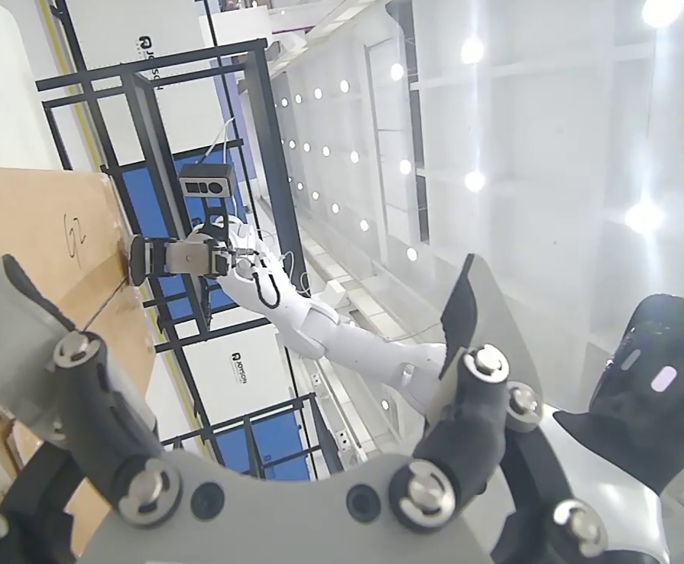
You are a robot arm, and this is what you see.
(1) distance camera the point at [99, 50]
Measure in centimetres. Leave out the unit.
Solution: 232.0
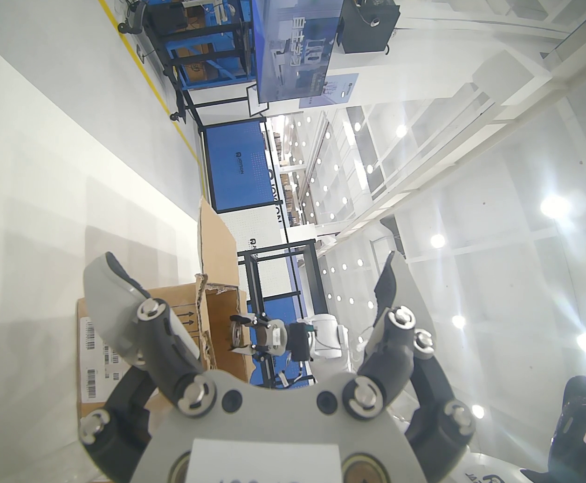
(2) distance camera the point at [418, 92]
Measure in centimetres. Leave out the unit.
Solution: 395.4
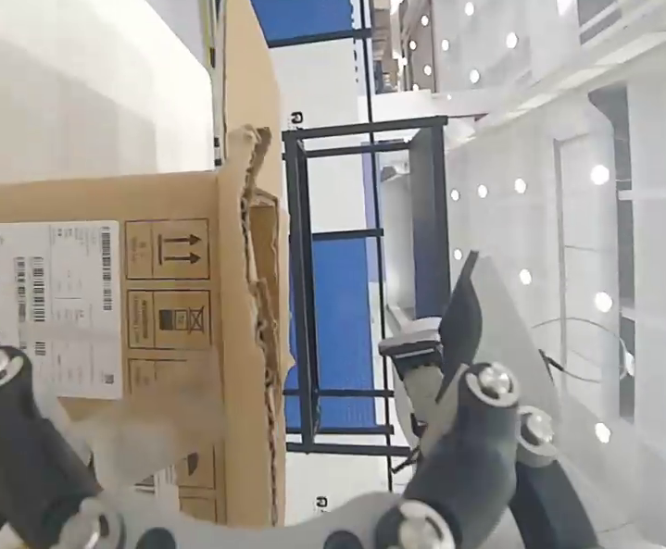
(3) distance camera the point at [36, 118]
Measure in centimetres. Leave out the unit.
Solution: 29.1
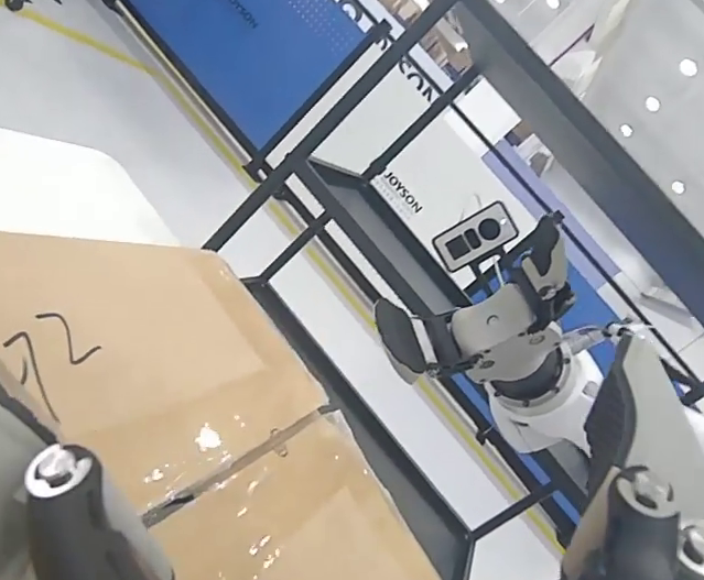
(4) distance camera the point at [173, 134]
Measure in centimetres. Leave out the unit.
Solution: 276.6
